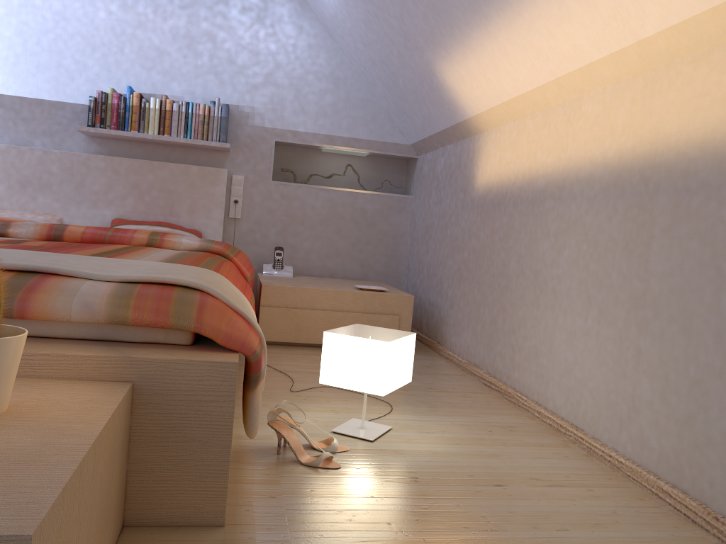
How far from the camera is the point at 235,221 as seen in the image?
4.20 m

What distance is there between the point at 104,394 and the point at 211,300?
0.35 metres

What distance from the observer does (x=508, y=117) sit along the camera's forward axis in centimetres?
294

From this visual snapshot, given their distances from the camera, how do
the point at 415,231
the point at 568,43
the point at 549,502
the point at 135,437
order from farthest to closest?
the point at 415,231
the point at 568,43
the point at 549,502
the point at 135,437

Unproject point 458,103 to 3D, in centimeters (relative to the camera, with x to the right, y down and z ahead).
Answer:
(50, -89, 330)

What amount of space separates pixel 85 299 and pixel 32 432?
1.48ft

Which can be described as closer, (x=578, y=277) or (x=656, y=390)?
(x=656, y=390)

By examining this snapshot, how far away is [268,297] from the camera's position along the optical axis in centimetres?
341

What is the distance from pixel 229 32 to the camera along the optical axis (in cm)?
416

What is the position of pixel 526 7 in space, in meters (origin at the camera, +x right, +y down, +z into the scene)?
(0.59, -0.95, 2.26)

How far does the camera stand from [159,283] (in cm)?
151

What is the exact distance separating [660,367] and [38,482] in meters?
1.61

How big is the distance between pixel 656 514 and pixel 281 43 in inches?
143

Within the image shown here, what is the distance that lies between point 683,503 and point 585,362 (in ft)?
2.00

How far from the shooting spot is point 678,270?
1756 mm

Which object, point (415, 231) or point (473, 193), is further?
point (415, 231)

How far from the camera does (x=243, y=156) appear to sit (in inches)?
167

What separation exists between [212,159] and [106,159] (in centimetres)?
66

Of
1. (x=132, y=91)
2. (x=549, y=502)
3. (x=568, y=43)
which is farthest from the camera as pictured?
(x=132, y=91)

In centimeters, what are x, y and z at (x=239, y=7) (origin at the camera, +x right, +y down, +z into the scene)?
(-81, -175, 416)

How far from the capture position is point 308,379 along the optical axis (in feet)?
8.97

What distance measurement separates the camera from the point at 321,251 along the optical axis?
4.39 m

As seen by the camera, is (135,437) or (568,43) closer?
(135,437)
